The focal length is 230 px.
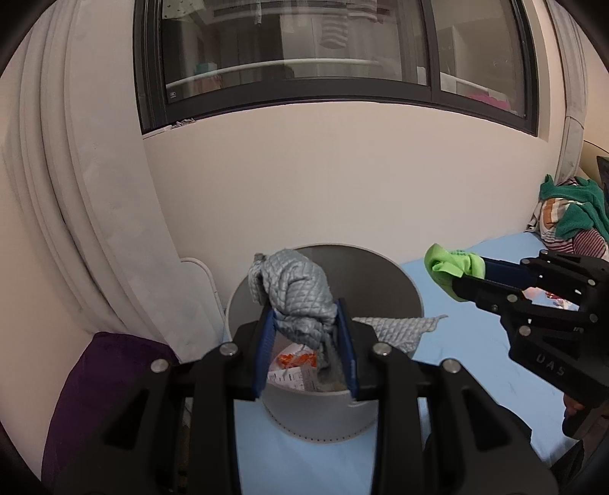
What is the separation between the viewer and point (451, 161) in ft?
1.858

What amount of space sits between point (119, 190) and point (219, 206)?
0.249 metres

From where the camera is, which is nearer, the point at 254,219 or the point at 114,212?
the point at 114,212

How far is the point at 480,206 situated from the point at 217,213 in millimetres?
864

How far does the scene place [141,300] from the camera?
377mm

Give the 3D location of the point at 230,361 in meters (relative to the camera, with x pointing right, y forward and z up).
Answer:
(-0.026, 0.071, -0.039)

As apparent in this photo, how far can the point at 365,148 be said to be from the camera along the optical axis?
1.696 feet

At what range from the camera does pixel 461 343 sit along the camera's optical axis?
437 mm

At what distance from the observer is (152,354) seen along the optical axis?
426 mm

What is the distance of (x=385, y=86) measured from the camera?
49.4cm

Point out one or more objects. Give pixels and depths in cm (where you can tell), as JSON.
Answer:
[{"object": "green cloth", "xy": [451, 265], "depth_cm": 13.5}, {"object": "open grey trash bin", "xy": [320, 411], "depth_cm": 18.2}, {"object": "crumpled grey quilted cloth", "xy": [293, 297], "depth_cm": 10.6}, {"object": "orange wrapper", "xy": [295, 362], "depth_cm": 43.1}, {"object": "purple cushion", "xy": [99, 388]}]

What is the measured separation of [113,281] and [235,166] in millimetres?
366

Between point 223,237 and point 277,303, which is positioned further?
point 223,237

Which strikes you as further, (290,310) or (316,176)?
(316,176)

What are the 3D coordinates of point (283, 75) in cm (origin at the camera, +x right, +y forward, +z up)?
(-5.6, 46.8, 43.0)

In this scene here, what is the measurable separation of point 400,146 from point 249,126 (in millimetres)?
373

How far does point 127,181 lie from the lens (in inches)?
12.35

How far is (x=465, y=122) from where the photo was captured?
50.7cm
